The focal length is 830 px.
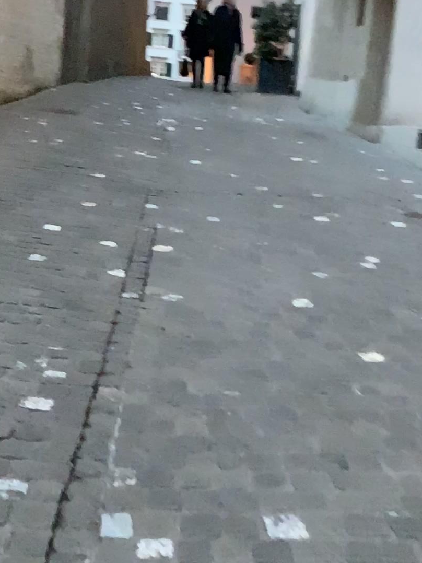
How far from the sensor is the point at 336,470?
2.39 m

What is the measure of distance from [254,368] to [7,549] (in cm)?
134

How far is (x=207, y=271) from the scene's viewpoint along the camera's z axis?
4214 mm

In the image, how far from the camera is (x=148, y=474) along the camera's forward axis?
7.67 ft

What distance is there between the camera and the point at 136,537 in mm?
2046

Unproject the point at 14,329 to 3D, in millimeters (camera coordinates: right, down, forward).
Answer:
(-770, 190, 3263)

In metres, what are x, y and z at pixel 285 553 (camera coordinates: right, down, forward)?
(0.18, 0.67, 2.00)

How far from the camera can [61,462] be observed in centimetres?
236

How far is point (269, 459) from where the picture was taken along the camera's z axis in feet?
8.02

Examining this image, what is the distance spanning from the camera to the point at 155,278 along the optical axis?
13.3 feet

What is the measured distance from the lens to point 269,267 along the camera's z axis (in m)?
4.34

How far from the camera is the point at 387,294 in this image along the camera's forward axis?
403 centimetres

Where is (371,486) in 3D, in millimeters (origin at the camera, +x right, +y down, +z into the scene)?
(455, 580, 2319)
